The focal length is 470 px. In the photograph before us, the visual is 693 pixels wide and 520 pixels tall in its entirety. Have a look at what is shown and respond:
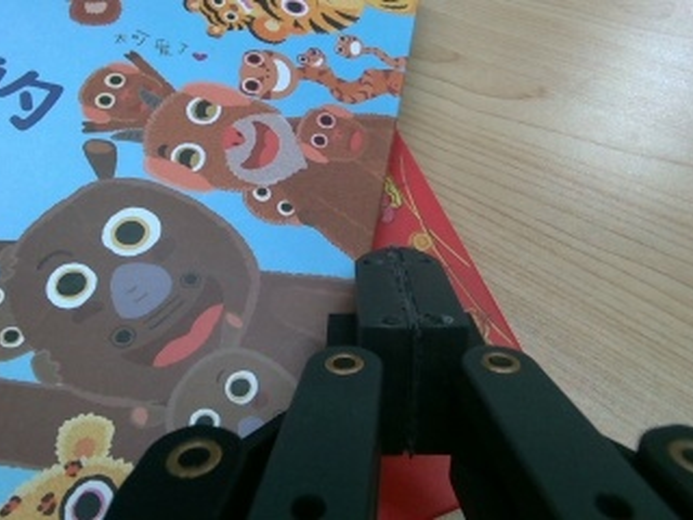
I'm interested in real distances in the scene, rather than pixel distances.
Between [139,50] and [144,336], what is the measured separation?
0.250 feet

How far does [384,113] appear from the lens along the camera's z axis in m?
0.133

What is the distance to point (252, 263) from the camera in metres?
0.093

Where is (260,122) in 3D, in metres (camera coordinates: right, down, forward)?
(-0.020, -0.032, 0.110)

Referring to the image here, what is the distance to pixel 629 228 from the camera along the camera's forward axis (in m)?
0.135

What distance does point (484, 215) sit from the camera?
0.139 metres

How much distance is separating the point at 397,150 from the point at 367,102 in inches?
0.66

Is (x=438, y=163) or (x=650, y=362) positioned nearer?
(x=650, y=362)

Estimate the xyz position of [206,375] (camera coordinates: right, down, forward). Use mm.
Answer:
(-25, 20, 83)

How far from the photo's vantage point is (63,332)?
0.084 meters

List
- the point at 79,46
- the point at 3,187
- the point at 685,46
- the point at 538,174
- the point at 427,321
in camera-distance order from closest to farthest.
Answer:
the point at 427,321 < the point at 3,187 < the point at 79,46 < the point at 538,174 < the point at 685,46

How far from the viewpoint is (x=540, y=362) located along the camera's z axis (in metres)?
0.118

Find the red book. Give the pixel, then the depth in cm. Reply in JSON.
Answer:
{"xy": [432, 237], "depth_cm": 12.4}

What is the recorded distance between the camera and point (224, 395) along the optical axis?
0.269ft

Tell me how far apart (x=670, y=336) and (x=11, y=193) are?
0.512 ft

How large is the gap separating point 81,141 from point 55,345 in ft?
0.144

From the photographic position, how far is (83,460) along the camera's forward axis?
76 mm

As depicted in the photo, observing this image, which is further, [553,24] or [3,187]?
[553,24]

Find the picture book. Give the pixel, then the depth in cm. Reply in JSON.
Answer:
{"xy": [113, 217], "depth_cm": 9.4}
